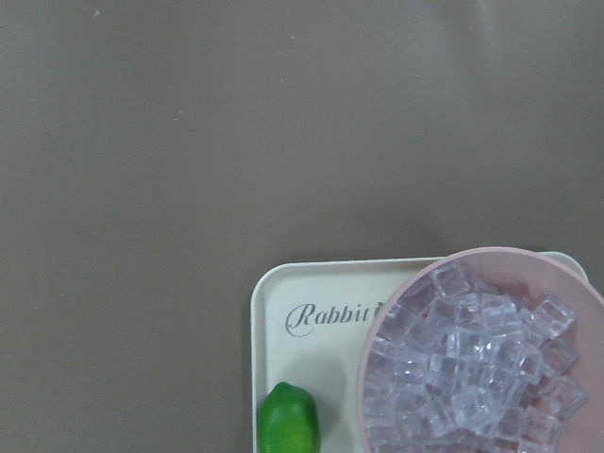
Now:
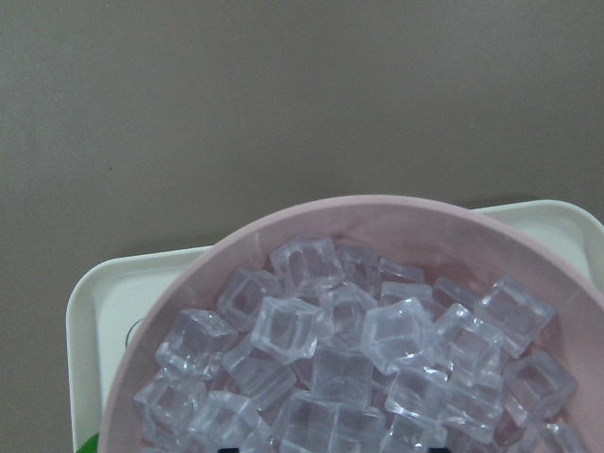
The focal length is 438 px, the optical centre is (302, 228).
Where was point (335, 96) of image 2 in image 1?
[433, 172]
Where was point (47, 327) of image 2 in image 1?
[225, 308]
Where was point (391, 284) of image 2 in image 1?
[487, 295]
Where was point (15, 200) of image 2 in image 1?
[203, 212]
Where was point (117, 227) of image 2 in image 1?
[282, 241]
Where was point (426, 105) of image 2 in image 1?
[486, 186]
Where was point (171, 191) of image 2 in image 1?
[321, 220]
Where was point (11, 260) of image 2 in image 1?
[198, 256]
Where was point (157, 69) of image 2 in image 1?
[315, 134]
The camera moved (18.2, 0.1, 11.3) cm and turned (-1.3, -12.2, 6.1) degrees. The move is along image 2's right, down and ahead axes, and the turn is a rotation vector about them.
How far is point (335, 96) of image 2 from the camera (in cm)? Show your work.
Same point in image 1: (433, 172)
Lens distortion: small
Without the rotation = (433, 172) rotated by (1.3, 12.2, -6.1) degrees = (536, 136)
Shift in x = 536 − 335 = 201 px
Pixels from centre = 536 − 302 = 234 px
Depth = (focal length × move right − pixels from centre × move ahead) ÷ shift = (438 × 18.2 − 234 × 11.3) ÷ 201 = (7971.6 − 2644.2) ÷ 201 = 5327.4 ÷ 201 = 26.5 cm
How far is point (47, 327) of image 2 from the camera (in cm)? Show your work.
Same point in image 1: (225, 308)
Lens distortion: small
Without the rotation = (225, 308) rotated by (1.3, 12.2, -6.1) degrees = (327, 299)
Shift in x = 327 − 47 = 280 px
Pixels from centre = 327 − 302 = 25 px
Depth = (focal length × move right − pixels from centre × move ahead) ÷ shift = (438 × 18.2 − 25 × 11.3) ÷ 280 = (7971.6 − 282.5) ÷ 280 = 7689.1 ÷ 280 = 27.5 cm
